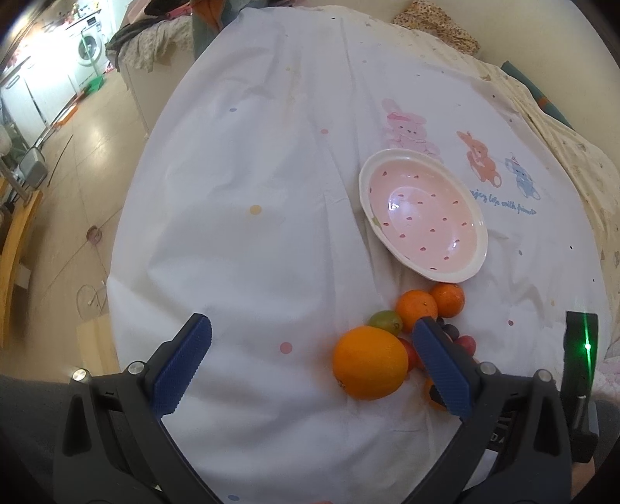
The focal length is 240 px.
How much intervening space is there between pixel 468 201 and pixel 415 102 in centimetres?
25.4

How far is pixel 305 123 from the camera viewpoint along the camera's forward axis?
291 millimetres

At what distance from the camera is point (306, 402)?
0.164 m

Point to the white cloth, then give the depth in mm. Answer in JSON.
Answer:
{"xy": [252, 175], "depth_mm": 235}

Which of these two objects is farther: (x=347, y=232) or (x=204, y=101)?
(x=204, y=101)

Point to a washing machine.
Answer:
(90, 48)

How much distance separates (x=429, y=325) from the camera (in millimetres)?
94

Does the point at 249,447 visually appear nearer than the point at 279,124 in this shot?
Yes

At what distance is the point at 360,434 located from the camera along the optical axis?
6.06 inches

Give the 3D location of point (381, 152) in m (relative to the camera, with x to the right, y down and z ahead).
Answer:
(0.094, -0.129, 0.290)

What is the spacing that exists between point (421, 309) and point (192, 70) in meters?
0.431

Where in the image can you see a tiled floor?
(77, 155)

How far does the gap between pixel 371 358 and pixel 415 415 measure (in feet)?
0.322

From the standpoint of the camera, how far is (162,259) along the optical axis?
186 mm

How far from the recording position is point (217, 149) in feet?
0.791

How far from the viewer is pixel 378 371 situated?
0.151 metres

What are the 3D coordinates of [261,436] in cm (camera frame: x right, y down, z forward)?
(-3.9, 14.5, 14.0)

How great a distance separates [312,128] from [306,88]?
111 millimetres

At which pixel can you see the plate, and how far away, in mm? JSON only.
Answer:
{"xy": [422, 214], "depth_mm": 292}

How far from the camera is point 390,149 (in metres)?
0.297

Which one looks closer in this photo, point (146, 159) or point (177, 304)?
point (177, 304)
